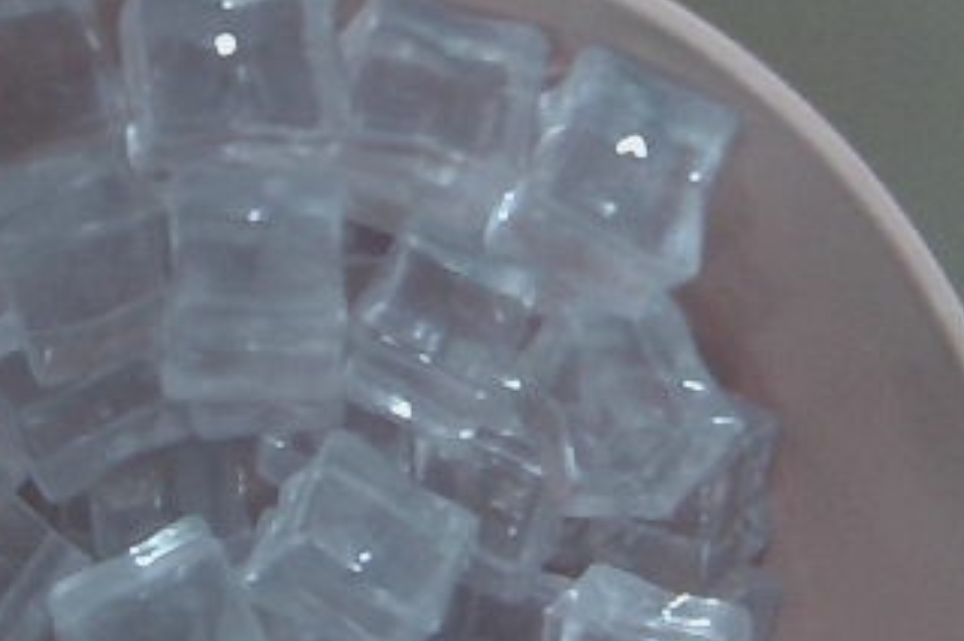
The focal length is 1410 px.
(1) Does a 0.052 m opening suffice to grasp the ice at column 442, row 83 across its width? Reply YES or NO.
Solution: YES.
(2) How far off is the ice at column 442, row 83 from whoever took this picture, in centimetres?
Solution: 17.0 cm.
